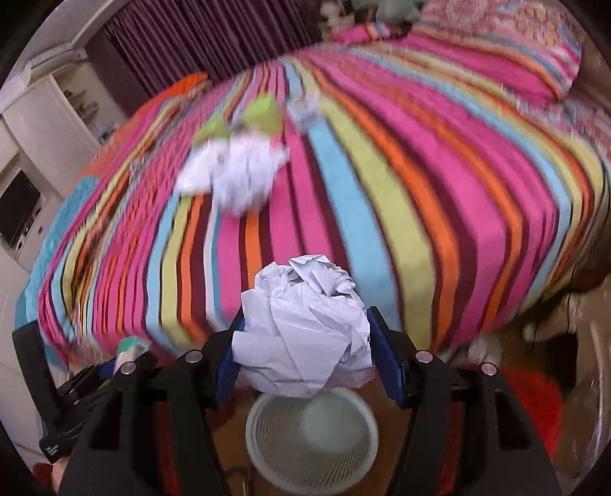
1. How far is the crumpled white paper ball at (305, 327) from where the picture was taken?
(A) 8.3 cm
(B) 13.8 cm
(C) 3.0 cm
(D) 5.0 cm
(A) 8.3 cm
2. please estimate depth for the spot at pixel (445, 207)
(A) 31.7 cm
(B) 18.4 cm
(B) 18.4 cm
3. Say the depth of the spot at pixel (423, 296).
(A) 18.9 cm
(B) 35.9 cm
(A) 18.9 cm
4. Is it the spot at pixel (241, 403) or the spot at pixel (237, 208) that's farther from the camera?
(A) the spot at pixel (237, 208)
(B) the spot at pixel (241, 403)
(B) the spot at pixel (241, 403)
5. Between the crumpled white paper ball at (305, 327) and the spot at pixel (445, 207), what's the distance?
(A) 8.4 cm
(B) 17.3 cm
(B) 17.3 cm
6. Check whether the distance from the camera to the spot at pixel (219, 183) is below 40 cm.
(A) No
(B) Yes
(B) Yes
